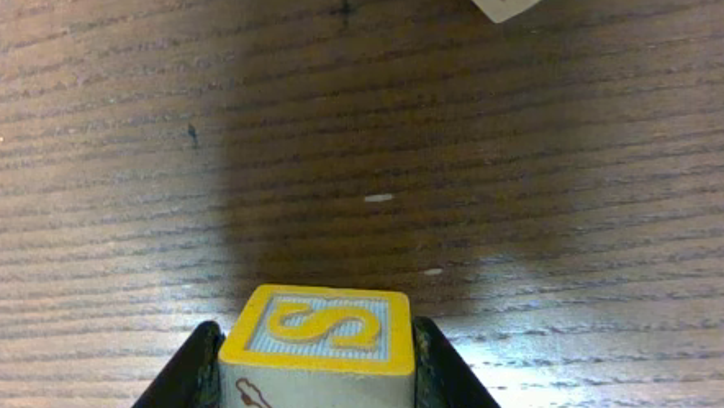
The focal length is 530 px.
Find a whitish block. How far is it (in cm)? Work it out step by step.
Location: (318, 353)
Endpoints: (221, 377), (413, 377)
Size in the image = 413 - 221 = 192 px
Actual size ≈ 2.8 cm
Distance from the camera = focal length · actual size / size in the image = 530 · 2.8 / 192 = 7.7 cm
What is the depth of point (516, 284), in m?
0.100
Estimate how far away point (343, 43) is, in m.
0.098
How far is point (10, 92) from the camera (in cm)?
11.1
